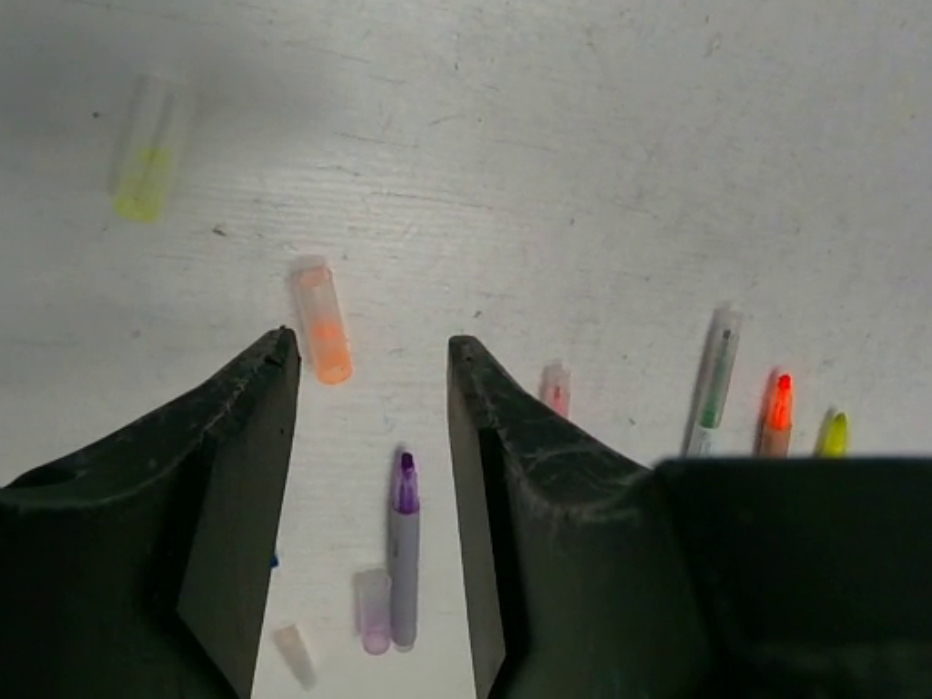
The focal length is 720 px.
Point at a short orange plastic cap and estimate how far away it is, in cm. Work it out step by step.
Location: (318, 322)
Edge pixels: (305, 258), (336, 384)
Span in the image = sqrt((336 - 305)**2 + (384 - 258)**2) = 130 px
Actual span ~ 4.4 cm
Distance = focal length * actual span / span in the image = 720 * 4.4 / 130 = 24.4 cm
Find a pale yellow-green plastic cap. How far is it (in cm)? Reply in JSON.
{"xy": [144, 158], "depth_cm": 20.3}
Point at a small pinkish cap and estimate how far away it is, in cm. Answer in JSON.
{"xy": [555, 387], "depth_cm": 27.4}
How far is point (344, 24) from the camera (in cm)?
20.2
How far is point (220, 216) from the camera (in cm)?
21.6
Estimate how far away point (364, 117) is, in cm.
21.4
